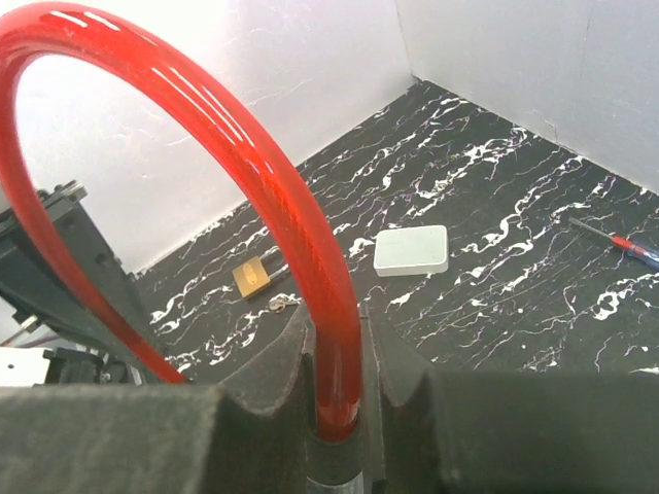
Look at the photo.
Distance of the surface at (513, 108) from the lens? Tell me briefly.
The depth at the surface at (513, 108) is 0.743 m.
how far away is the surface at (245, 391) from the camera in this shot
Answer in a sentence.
The image puts the surface at (245, 391) at a depth of 0.075 m.
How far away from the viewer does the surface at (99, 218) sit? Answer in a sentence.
The z-distance from the camera to the surface at (99, 218) is 0.807 m.
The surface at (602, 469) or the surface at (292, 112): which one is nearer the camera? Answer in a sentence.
Out of the surface at (602, 469) and the surface at (292, 112), closest to the camera is the surface at (602, 469).
